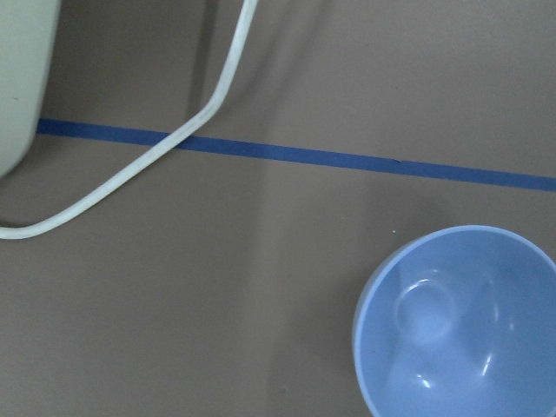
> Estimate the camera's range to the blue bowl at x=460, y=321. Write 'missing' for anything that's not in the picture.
27.1 centimeters
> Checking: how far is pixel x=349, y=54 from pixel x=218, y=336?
21.1 centimeters
